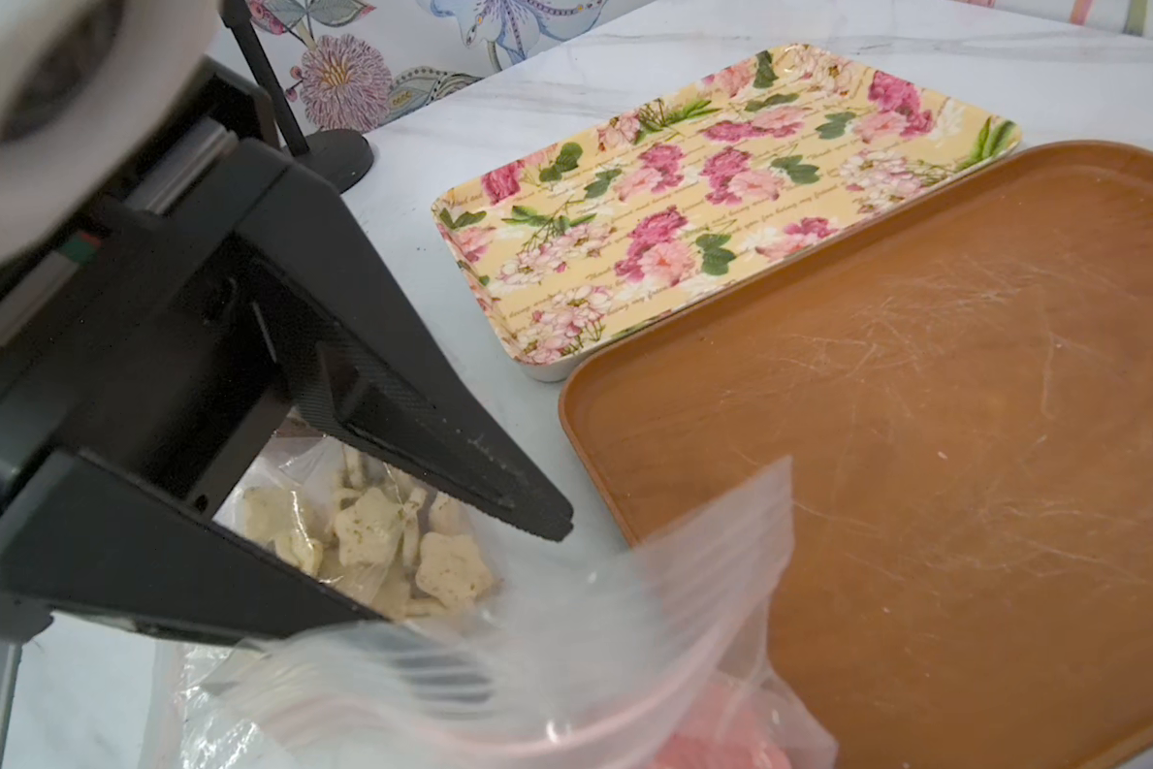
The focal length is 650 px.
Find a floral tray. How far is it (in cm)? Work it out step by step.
Pixel: (663, 205)
Edges: (477, 298), (905, 81)
Size in the image = sqrt((905 - 477)**2 + (298 - 81)**2) = 480 px
True size ~ 29.9 cm
Depth = focal length * true size / size in the image = 650 * 29.9 / 480 = 40.5 cm
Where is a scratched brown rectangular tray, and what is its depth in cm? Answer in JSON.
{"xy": [1129, 399], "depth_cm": 24.2}
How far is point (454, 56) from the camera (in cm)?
66.0
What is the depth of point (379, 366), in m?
0.114
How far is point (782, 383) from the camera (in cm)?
28.8
